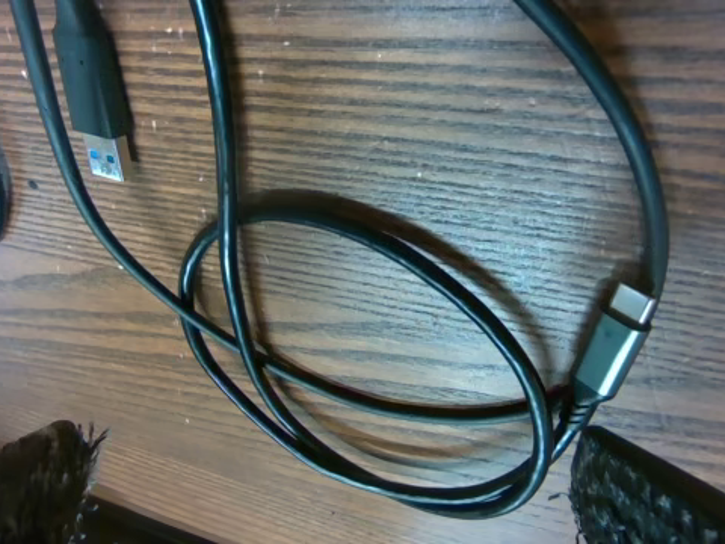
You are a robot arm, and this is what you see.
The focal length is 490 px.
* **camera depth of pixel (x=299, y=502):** 22.4 cm
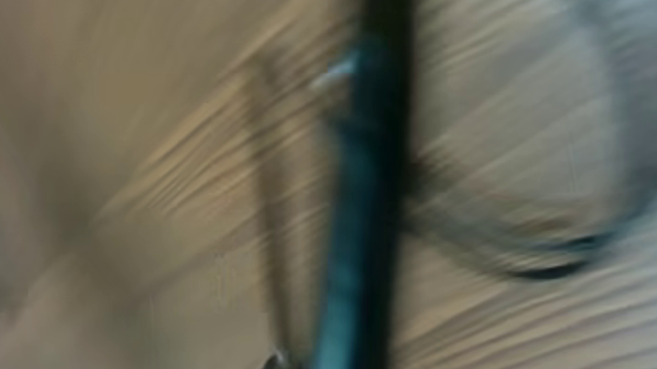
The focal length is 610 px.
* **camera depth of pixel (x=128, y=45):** 35.0 cm
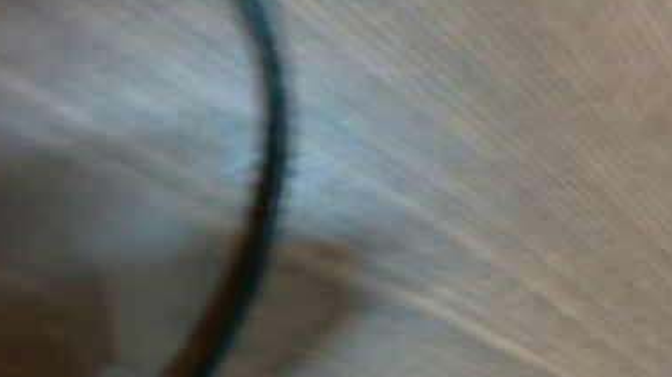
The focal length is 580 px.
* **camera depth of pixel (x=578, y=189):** 16.4 cm
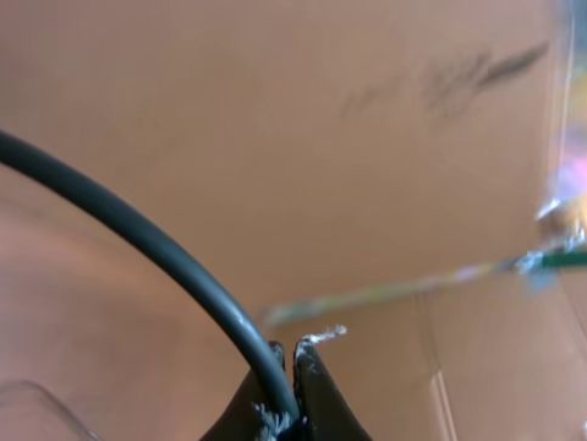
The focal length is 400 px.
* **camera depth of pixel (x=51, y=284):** 61.8 cm
